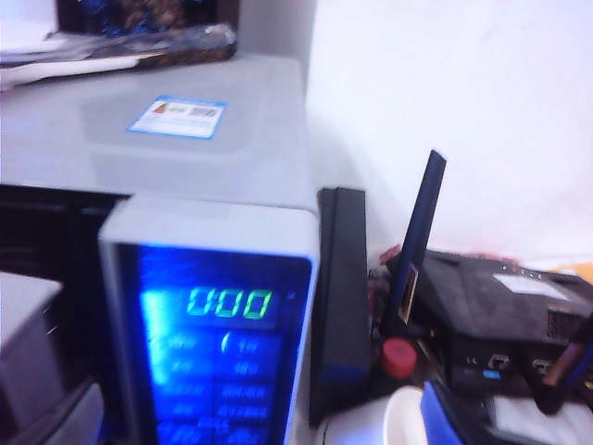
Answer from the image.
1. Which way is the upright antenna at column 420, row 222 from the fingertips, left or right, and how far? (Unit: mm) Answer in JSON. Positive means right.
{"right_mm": 113}
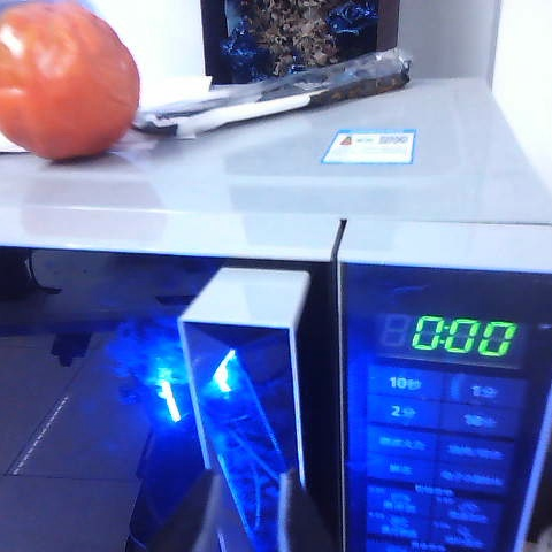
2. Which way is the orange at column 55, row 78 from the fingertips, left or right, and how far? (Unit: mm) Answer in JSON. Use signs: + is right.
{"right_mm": -107}
